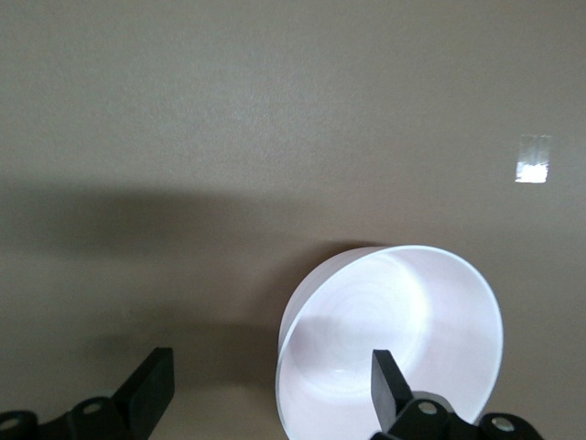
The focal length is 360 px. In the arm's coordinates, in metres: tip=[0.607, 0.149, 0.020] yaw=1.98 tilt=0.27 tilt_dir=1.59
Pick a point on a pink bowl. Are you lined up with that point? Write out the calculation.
Pink bowl: at (403, 312)
Spot straight below the gripper: (273, 358)
Gap right in the picture ≈ 0.084 m
Gap up in the picture ≈ 0.000 m
Picture right, in the arm's axes = (cos(yaw), sin(yaw)) = (cos(1.98), sin(1.98)) = (-0.398, 0.917)
Picture up, in the arm's axes = (-sin(yaw), cos(yaw)) = (-0.917, -0.398)
Move = gap right · picture right + gap up · picture up = 0.084 · (-0.398, 0.917) + 0.000 · (-0.917, -0.398) = (-0.033, 0.077) m
Target = tip + move = (0.607, 0.149) + (-0.033, 0.077) = (0.574, 0.226) m
Length of the move = √((-0.033)² + 0.077²) = 0.084 m
Lined up (within 0.02 m)? 0.084 ≥ 0.02, so no
